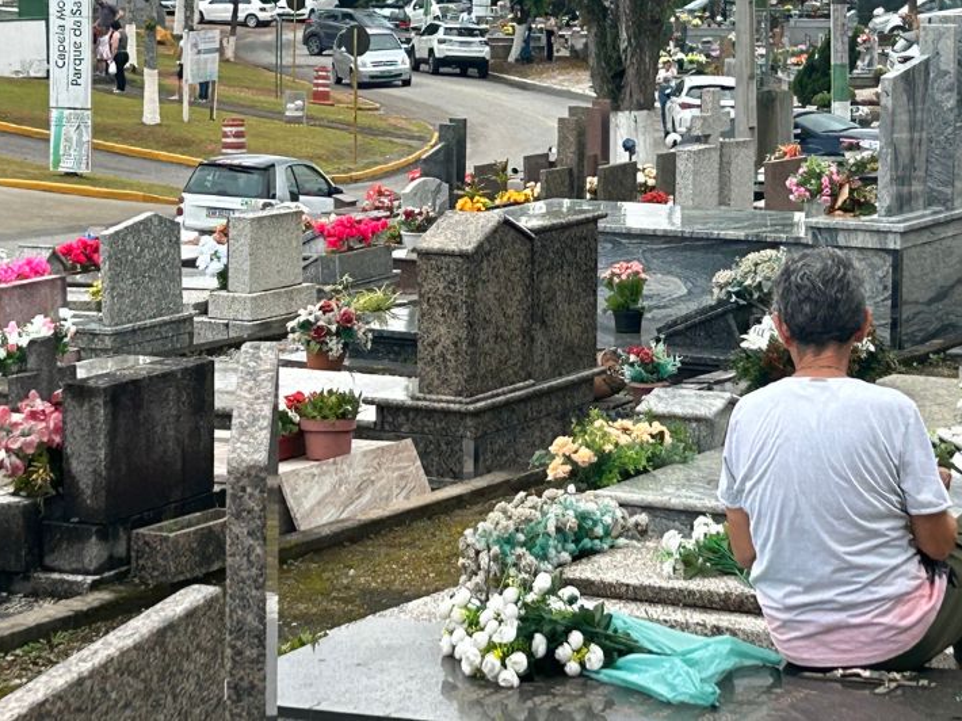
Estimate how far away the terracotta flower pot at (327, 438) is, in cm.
1286.7
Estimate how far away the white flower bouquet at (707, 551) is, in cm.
896.9
